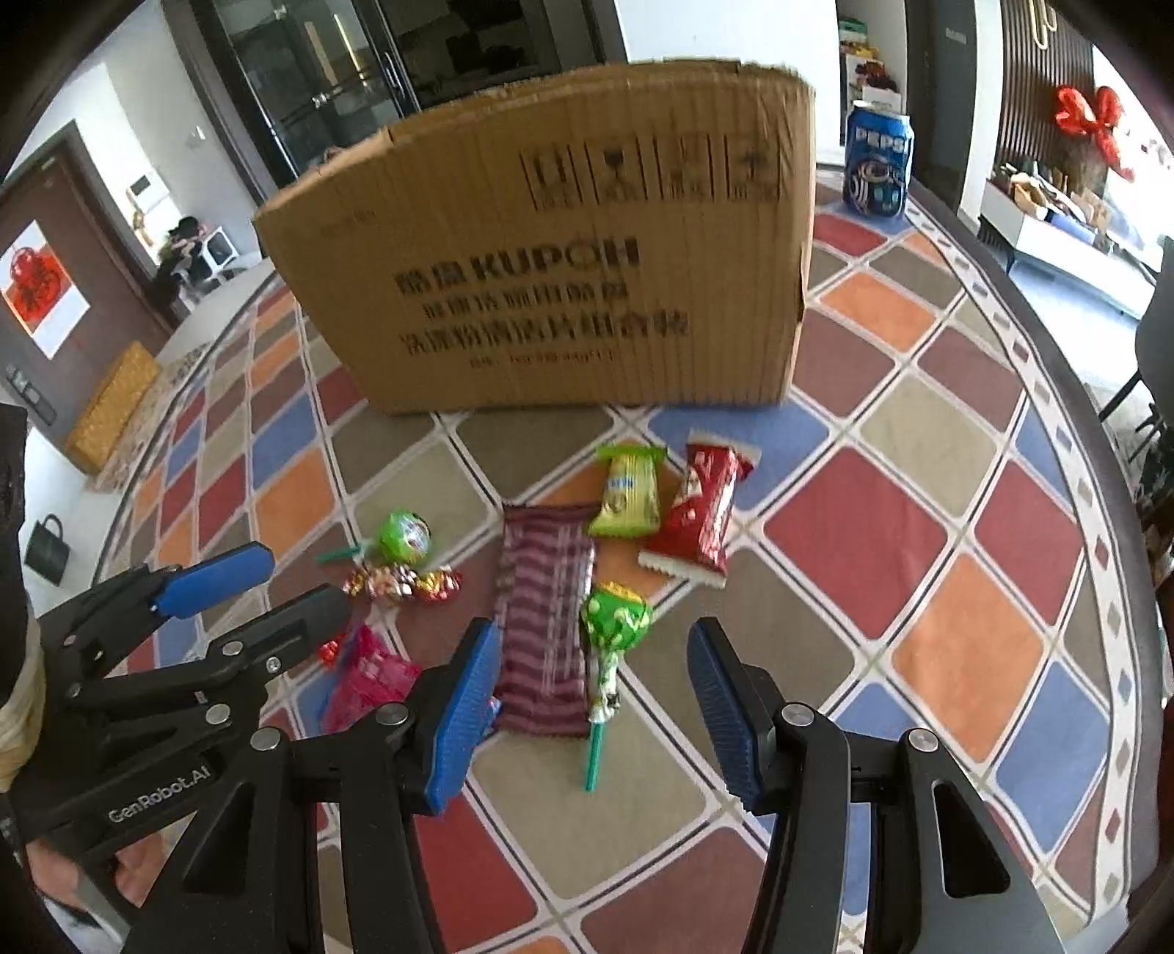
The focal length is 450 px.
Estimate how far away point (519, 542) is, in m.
0.188
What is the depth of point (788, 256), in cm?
12.9
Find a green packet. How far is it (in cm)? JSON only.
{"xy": [628, 492], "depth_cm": 18.3}
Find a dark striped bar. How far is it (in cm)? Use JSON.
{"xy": [543, 616], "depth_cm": 16.9}
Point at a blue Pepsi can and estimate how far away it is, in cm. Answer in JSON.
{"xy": [877, 169], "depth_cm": 24.7}
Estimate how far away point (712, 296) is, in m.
0.152
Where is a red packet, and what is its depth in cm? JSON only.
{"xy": [700, 514], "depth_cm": 16.7}
